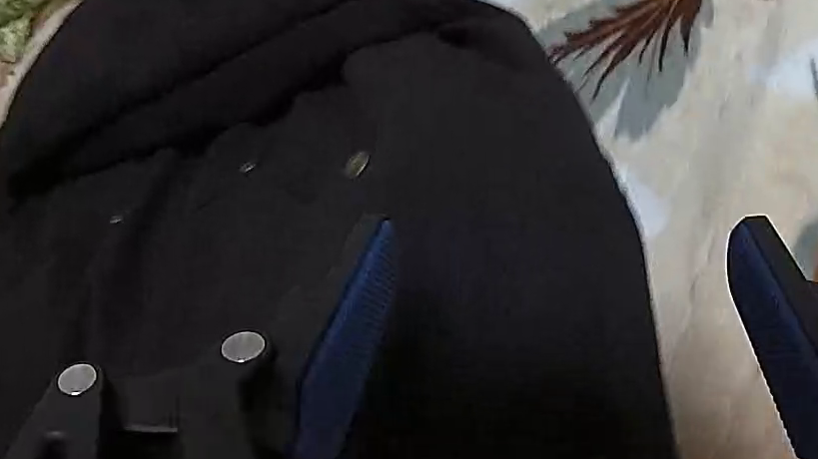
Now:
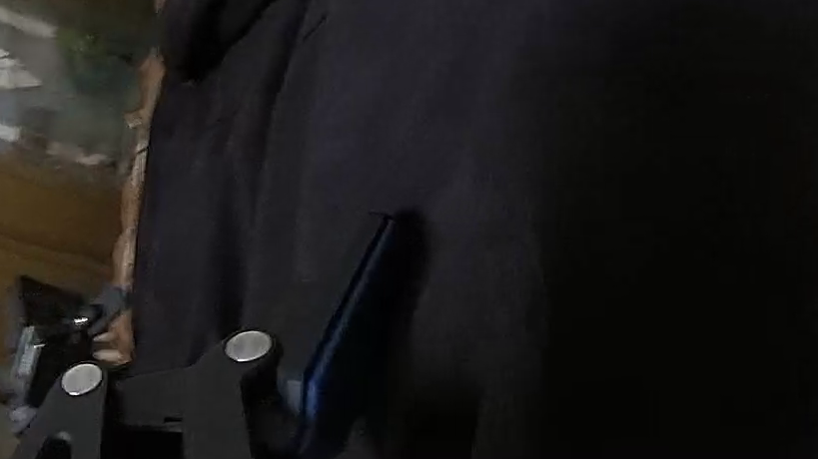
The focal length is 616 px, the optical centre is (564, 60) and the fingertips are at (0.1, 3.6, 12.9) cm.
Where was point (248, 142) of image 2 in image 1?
[107, 277]
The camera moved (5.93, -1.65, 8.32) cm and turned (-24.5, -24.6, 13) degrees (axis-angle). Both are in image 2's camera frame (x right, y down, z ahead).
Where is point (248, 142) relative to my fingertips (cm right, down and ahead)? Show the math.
Same point in image 1: (107, 277)
Lens distortion: too large to triangulate
Estimated depth ≈ 27.2 cm
Right of the camera ≈ -15.5 cm
Down from the camera ≈ 4.0 cm
From the fingertips = (right, down, depth) − fingertips = (-15.5, 4.0, 27.2) − (0.1, 3.6, 12.9) = (-15.6, 0.4, 14.3) cm
If I closed now, would that point be between the fingertips? no
